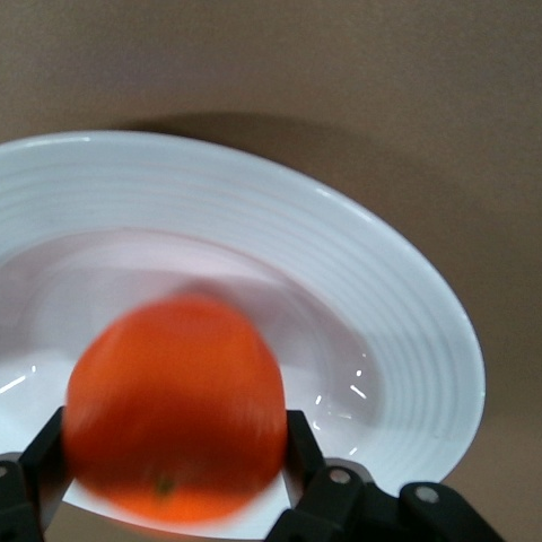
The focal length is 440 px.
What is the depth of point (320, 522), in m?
0.087
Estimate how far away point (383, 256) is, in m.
0.114
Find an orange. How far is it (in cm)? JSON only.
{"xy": [175, 426], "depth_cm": 11.9}
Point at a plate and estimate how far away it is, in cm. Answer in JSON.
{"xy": [15, 253], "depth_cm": 13.9}
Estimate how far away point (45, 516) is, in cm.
12.4
